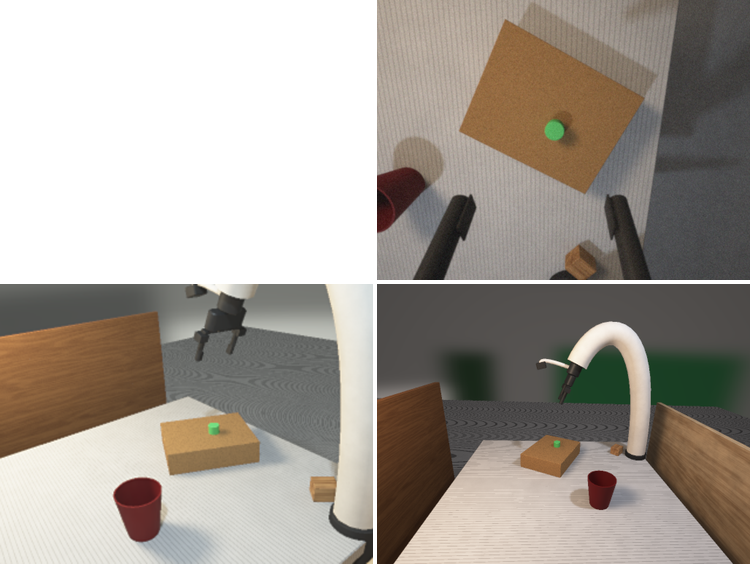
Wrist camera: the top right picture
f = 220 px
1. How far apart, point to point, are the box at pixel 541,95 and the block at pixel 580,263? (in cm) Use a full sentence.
The 3D distance between the box at pixel 541,95 and the block at pixel 580,263 comes to 31.3 cm.
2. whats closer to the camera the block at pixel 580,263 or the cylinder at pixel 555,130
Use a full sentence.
The nearer to the camera, of the block at pixel 580,263 and the cylinder at pixel 555,130, is the cylinder.
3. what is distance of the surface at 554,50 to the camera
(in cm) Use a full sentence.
From where the picture was taken, the surface at 554,50 is about 28.9 cm away.
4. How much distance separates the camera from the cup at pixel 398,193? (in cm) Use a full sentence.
The camera sees the cup at pixel 398,193 at a depth of 33.3 cm.
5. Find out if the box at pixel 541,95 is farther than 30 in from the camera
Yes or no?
No
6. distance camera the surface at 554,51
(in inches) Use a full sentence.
The camera is separated from the surface at 554,51 by 11.4 in.
